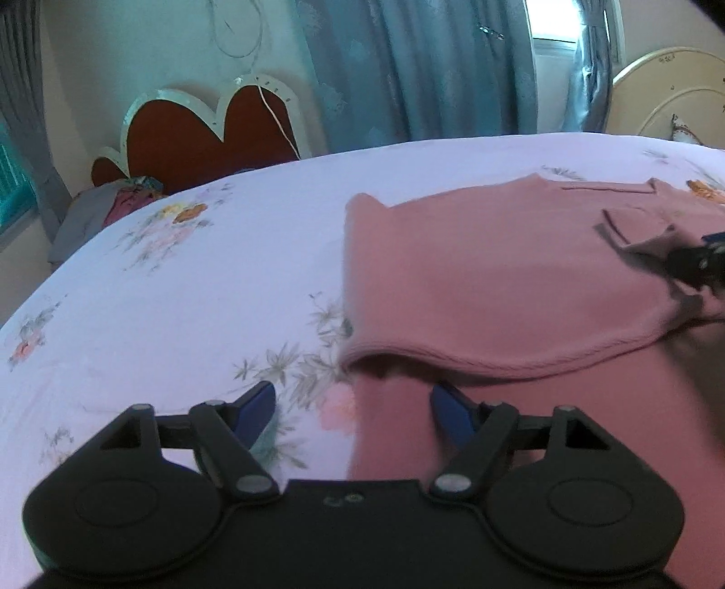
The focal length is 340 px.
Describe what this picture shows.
A black gripper is in front of a pink garment spread on a white floral cloth, with blue-grey curtains and a heart-shaped red panel with a pale border in the background.

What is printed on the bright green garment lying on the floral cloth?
The garment lying on the floral cloth is pink, not green, and no print shows on it.

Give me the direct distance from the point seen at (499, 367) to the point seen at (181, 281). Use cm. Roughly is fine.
30

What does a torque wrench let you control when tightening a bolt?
How much turning force is applied

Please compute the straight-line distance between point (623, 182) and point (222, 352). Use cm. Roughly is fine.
47

